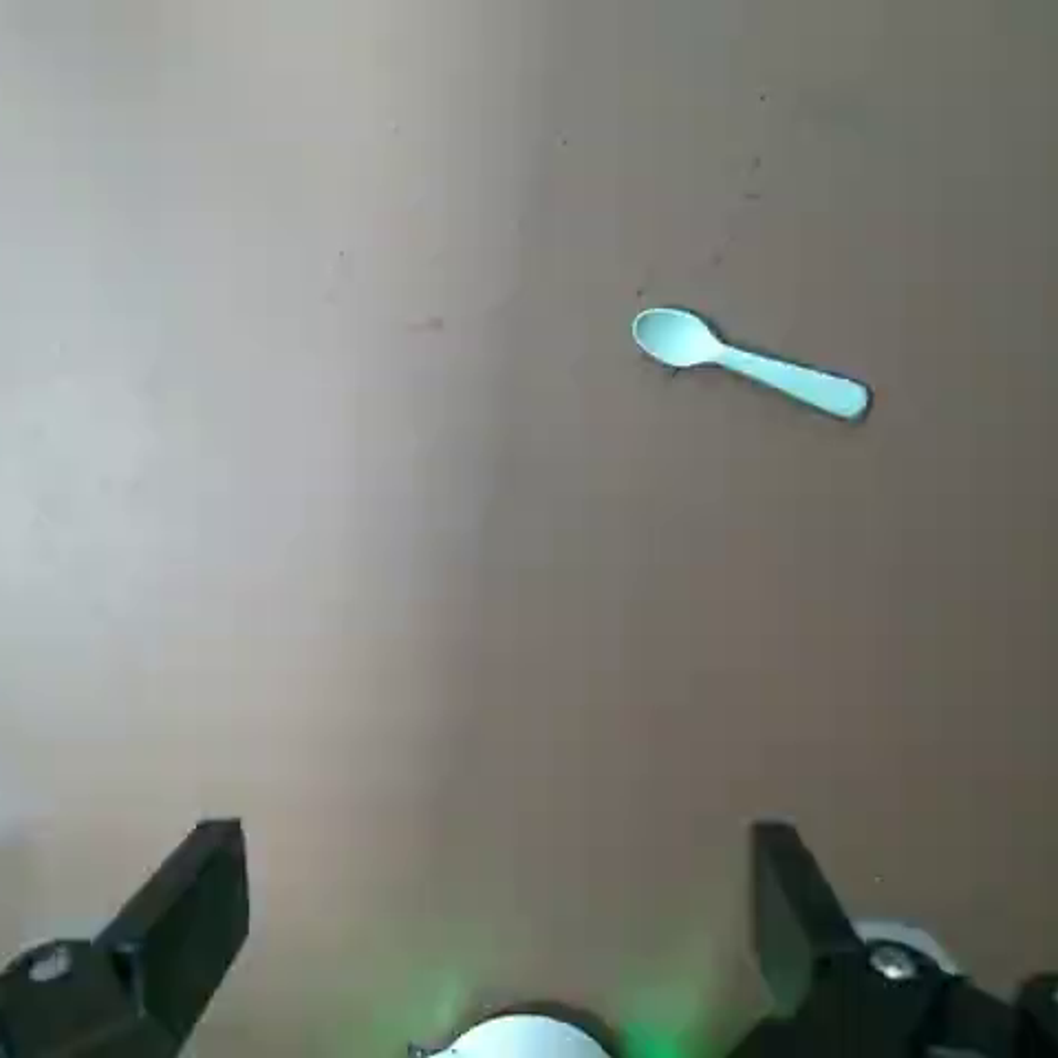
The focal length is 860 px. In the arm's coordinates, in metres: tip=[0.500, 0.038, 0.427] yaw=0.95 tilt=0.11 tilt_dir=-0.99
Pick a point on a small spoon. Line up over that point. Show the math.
Small spoon: at (673, 336)
Spot straight below the gripper: (565, 479)
Gap right in the picture ~ 0.068 m
Gap up in the picture ~ 0.092 m
Picture right, in the arm's axes = (cos(yaw), sin(yaw)) = (cos(0.95), sin(0.95)) = (0.582, 0.813)
Picture up, in the arm's axes = (-sin(yaw), cos(yaw)) = (-0.813, 0.582)
Move = gap right * picture right + gap up * picture up = 0.068 * (0.582, 0.813) + 0.092 * (-0.813, 0.582) = (-0.035, 0.109) m
New position = tip + move = (0.500, 0.038) + (-0.035, 0.109) = (0.465, 0.147) m
Distance to move = sqrt((-0.035)**2 + 0.109**2) = 0.114 m
Lined up before moving (within 0.02 m)? 0.114 >= 0.02, so no
